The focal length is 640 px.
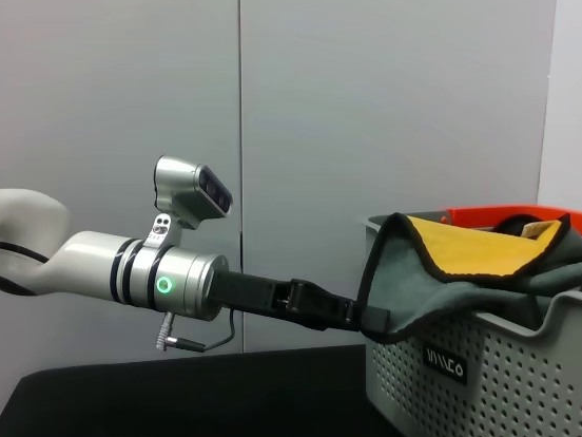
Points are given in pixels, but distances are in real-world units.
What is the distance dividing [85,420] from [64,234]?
0.21 meters

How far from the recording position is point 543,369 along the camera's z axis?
42.7 cm

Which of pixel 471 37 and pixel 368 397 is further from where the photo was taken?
pixel 471 37

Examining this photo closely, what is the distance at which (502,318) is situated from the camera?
46.7 centimetres

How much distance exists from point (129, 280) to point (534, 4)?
0.61 m

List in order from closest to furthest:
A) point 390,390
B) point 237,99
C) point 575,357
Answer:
point 575,357
point 390,390
point 237,99

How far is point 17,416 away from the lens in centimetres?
65.2

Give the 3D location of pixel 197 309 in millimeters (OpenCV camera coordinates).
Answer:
(-74, 72, 508)

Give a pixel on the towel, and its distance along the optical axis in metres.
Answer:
(462,267), 0.512 metres

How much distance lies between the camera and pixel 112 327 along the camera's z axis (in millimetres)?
780

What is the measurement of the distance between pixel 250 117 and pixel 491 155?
0.32 m

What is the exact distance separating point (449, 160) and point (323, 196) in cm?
17.3

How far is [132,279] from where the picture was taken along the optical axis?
20.12 inches

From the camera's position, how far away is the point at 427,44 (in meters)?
0.78

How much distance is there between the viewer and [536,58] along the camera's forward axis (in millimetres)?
815

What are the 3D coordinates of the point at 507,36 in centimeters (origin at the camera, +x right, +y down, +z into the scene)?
(27.2, -22.8, 80.2)

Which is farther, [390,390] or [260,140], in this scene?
[260,140]

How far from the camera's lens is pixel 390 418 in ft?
2.04
